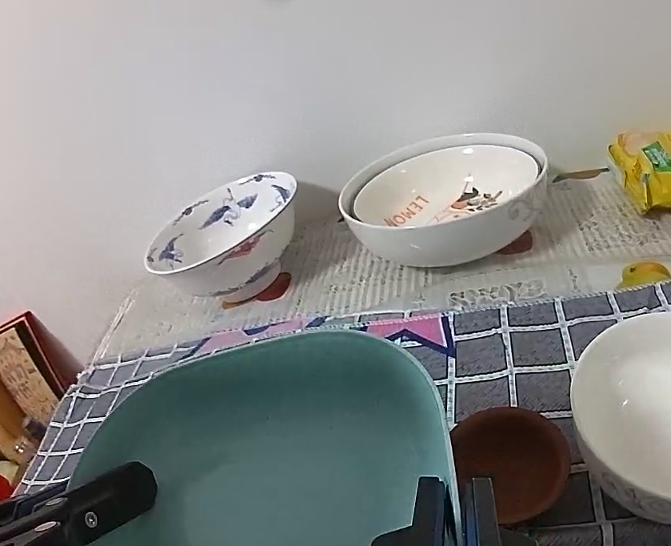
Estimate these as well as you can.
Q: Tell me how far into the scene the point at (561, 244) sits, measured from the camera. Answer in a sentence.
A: From the lens, the point at (561, 244) is about 41.0 centimeters away.
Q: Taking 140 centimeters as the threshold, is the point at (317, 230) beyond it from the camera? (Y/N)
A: N
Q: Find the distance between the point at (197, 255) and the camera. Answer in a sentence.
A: From the lens, the point at (197, 255) is about 57.4 centimeters away.
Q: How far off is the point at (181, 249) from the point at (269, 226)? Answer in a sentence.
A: The estimated distance from the point at (181, 249) to the point at (269, 226) is 15.8 centimeters.
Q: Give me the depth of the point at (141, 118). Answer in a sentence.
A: The distance between the lens and the point at (141, 118) is 57.5 centimeters.
